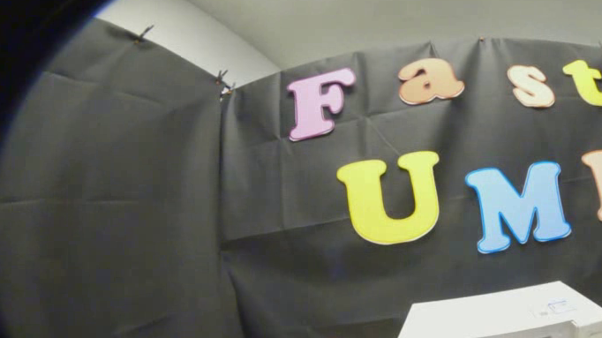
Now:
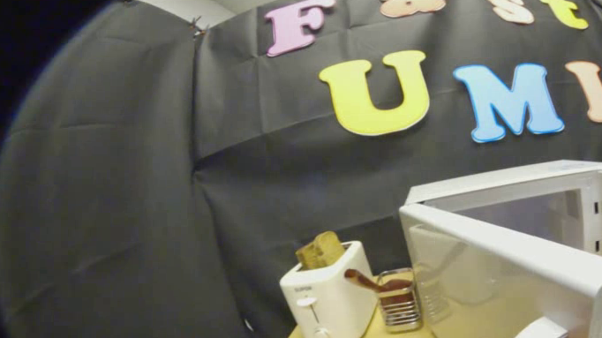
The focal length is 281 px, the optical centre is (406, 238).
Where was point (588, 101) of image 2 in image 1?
[600, 198]
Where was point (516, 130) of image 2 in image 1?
[522, 239]
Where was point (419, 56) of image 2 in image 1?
[433, 158]
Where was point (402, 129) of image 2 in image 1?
[411, 239]
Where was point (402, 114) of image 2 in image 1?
[413, 224]
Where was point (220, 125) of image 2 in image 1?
[244, 209]
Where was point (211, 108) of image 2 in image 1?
[236, 189]
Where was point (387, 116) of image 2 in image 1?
[399, 226]
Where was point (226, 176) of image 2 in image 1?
[250, 261]
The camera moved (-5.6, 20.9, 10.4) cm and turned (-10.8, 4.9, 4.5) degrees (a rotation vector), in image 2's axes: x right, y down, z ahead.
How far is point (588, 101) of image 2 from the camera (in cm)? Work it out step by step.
Same point in image 1: (600, 198)
Lens distortion: too large to triangulate
Depth by eye ~ 82.7 cm
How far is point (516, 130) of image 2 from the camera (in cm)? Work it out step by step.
Same point in image 1: (522, 239)
Lens distortion: too large to triangulate
Depth by eye ~ 85.7 cm
